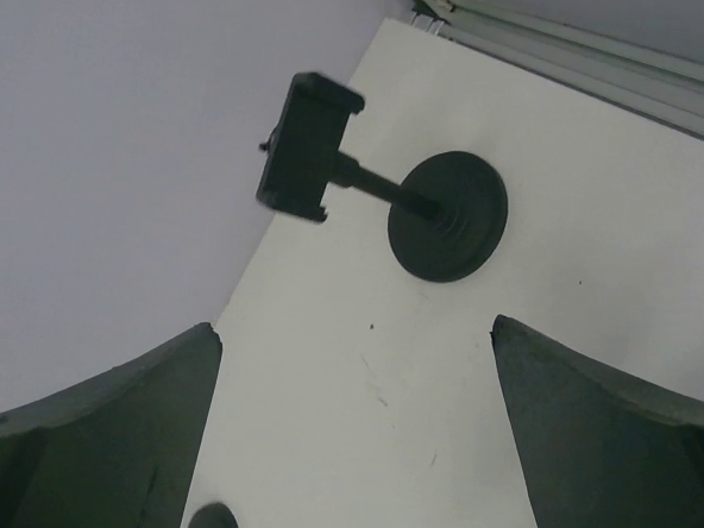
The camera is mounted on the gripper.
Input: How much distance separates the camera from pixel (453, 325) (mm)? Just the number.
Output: 369
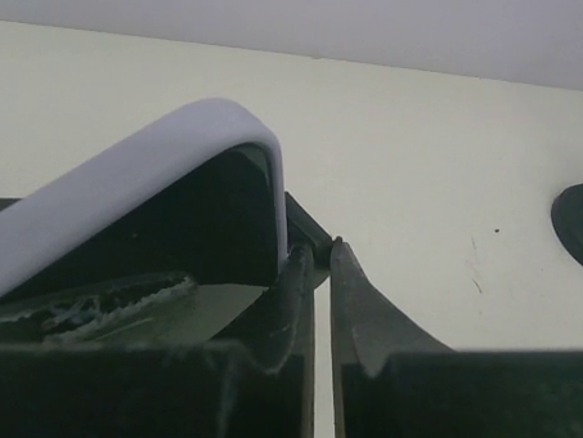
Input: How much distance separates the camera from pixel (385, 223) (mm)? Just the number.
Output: 438
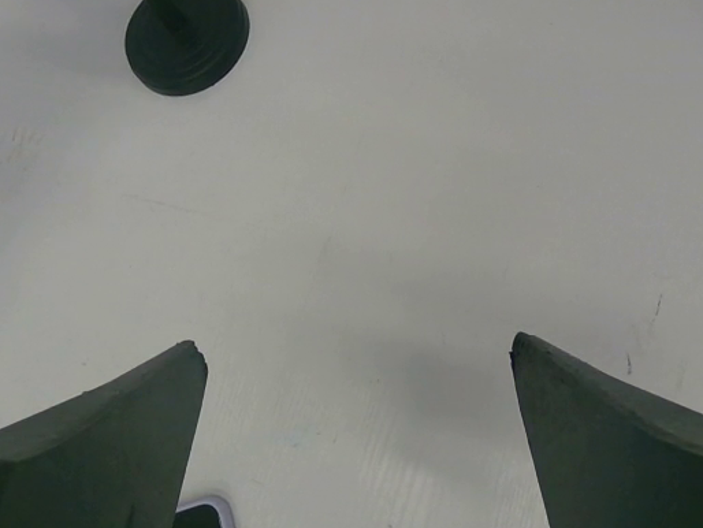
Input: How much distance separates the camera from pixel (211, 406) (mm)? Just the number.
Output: 386
